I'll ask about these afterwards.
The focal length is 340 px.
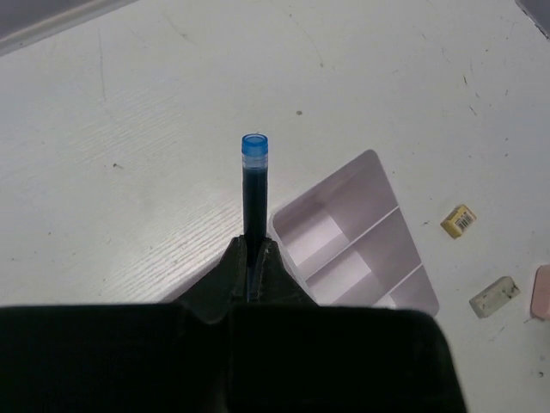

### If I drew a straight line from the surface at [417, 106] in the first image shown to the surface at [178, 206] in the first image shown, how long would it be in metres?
0.309 m

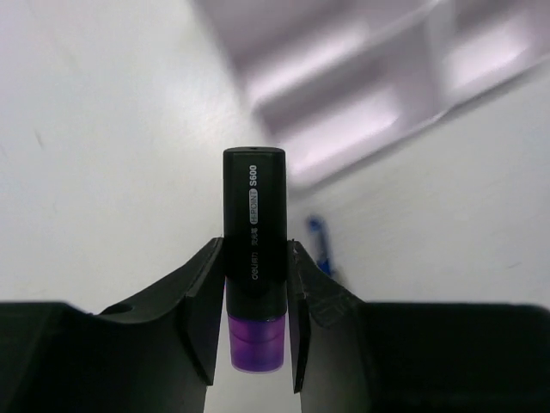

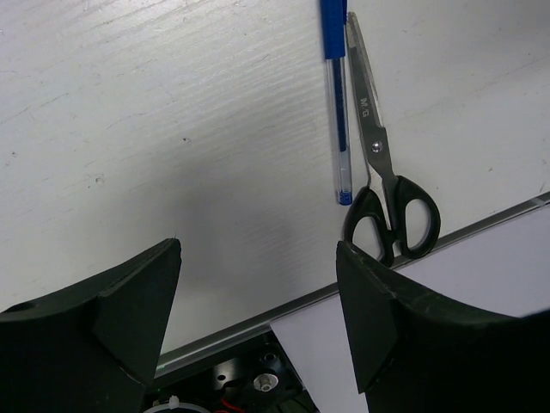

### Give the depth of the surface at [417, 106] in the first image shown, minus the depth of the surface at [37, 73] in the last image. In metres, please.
0.253 m

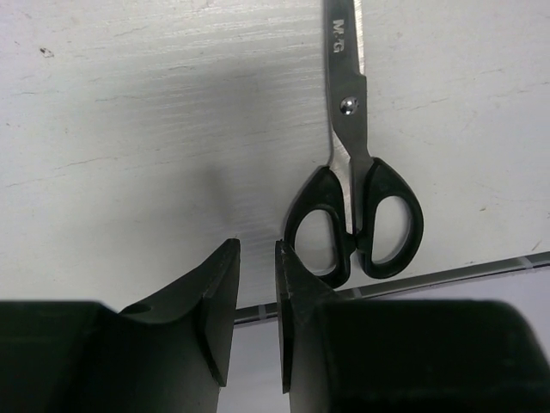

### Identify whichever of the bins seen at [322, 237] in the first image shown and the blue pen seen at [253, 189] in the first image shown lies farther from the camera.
the bins

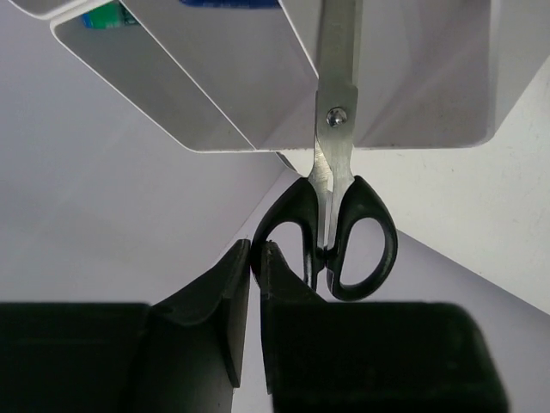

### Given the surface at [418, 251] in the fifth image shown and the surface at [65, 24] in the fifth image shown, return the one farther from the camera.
the surface at [418, 251] in the fifth image shown

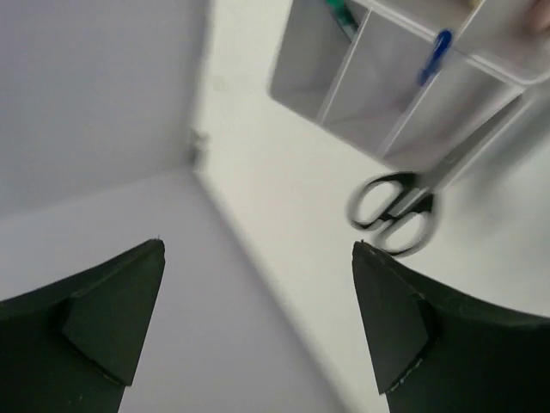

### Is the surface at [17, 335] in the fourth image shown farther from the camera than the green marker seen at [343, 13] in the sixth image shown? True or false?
false

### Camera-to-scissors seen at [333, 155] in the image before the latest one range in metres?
0.130 m

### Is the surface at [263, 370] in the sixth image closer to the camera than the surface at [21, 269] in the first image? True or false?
false

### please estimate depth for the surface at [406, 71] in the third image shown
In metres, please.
0.184 m

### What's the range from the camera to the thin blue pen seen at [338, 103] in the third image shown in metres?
0.182 m

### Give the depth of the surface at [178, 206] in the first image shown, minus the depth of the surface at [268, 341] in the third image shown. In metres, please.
0.088 m

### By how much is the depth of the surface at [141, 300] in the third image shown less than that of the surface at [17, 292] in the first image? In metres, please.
0.195 m

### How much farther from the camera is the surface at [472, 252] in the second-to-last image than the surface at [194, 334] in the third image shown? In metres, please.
0.214 m

